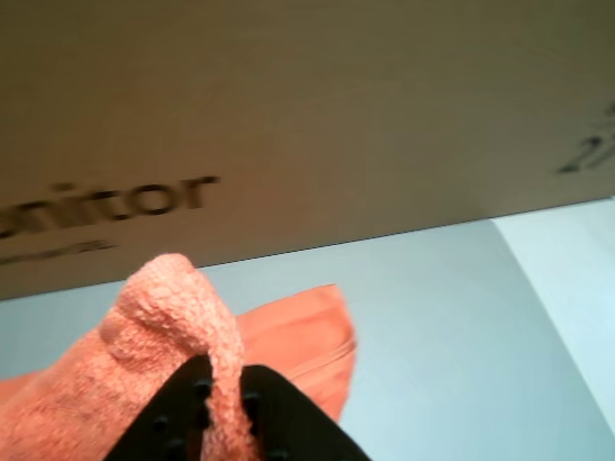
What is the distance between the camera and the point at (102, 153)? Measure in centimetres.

Approximately 15.5 centimetres.

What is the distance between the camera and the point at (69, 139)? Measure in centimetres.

Approximately 14.8 centimetres.

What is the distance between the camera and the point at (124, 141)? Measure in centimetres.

Approximately 15.3 centimetres.

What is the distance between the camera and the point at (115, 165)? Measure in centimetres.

Approximately 16.1 centimetres.

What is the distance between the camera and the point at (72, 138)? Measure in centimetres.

Approximately 14.8 centimetres.

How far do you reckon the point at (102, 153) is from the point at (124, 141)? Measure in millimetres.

Approximately 6 millimetres.

